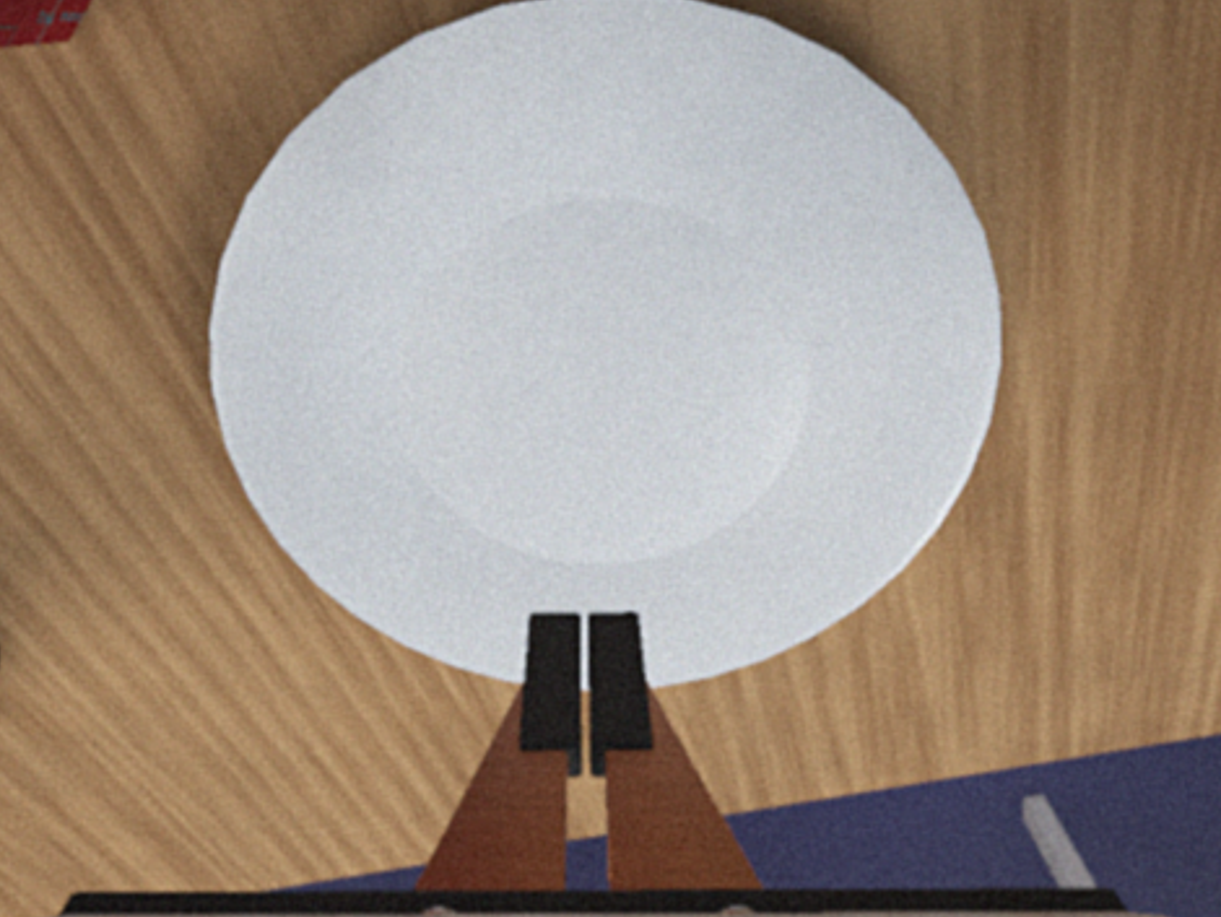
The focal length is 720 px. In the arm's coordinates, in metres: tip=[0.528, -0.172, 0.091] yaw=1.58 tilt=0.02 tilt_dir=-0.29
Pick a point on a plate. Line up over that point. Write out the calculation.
Plate: pixel (606, 336)
Where the gripper would land: (583, 372)
Gap right in the image: about 0.007 m
Gap up in the image: about 0.013 m
Image right, in the arm's axes = (cos(yaw), sin(yaw)) = (cos(1.58), sin(1.58)) = (-0.009, 1.000)
Image up, in the arm's axes = (-sin(yaw), cos(yaw)) = (-1.000, -0.009)
Move = gap right * image right + gap up * image up = 0.007 * (-0.009, 1.000) + 0.013 * (-1.000, -0.009) = (-0.013, 0.007) m
New position = tip + move = (0.528, -0.172) + (-0.013, 0.007) = (0.515, -0.165) m
Distance to move = sqrt((-0.013)^2 + 0.007^2) = 0.015 m
Lined up before the move (within 0.02 m)? 0.015 < 0.02, so yes
